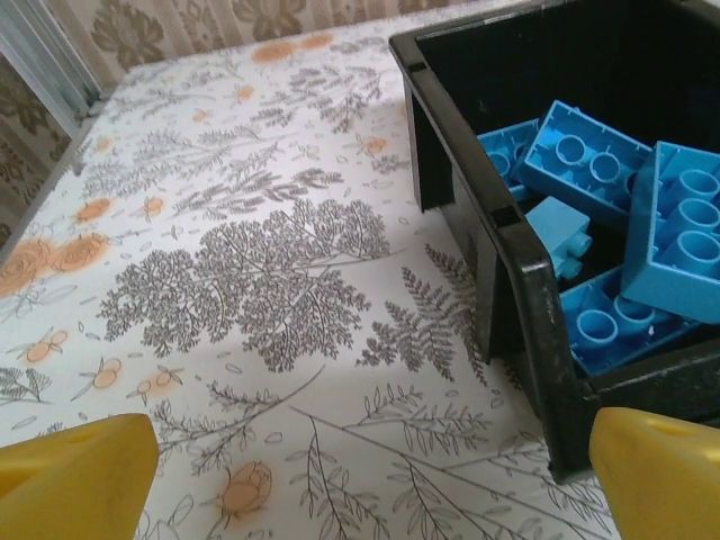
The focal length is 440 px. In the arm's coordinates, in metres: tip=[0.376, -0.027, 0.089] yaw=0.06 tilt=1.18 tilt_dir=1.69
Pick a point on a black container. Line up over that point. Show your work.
Black container: pixel (511, 254)
Where the gripper would land: (406, 513)
Gap right in the image: about 0.038 m
Gap up in the image: about 0.041 m
Image right, in the arm's axes = (cos(yaw), sin(yaw)) = (cos(0.06), sin(0.06)) = (0.998, 0.060)
Image up, in the arm's axes = (-sin(yaw), cos(yaw)) = (-0.060, 0.998)
Move = gap right * image right + gap up * image up = 0.038 * (0.998, 0.060) + 0.041 * (-0.060, 0.998) = (0.035, 0.043) m
Target = tip + move = (0.376, -0.027) + (0.035, 0.043) = (0.411, 0.016) m
Distance to move = sqrt(0.035^2 + 0.043^2) = 0.055 m
Lined up already (within 0.02 m)? 0.055 >= 0.02, so no
